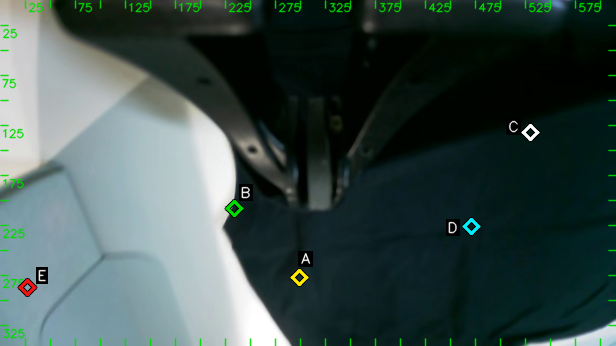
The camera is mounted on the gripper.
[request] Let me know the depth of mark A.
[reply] approximately 28.5 cm
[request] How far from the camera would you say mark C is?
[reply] approximately 20.0 cm
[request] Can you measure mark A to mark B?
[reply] approximately 10.5 cm
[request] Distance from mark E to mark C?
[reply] approximately 41.2 cm
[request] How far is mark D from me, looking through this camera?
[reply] approximately 25.5 cm
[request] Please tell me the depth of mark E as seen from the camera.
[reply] approximately 20.5 cm
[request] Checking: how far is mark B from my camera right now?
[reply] approximately 25.6 cm
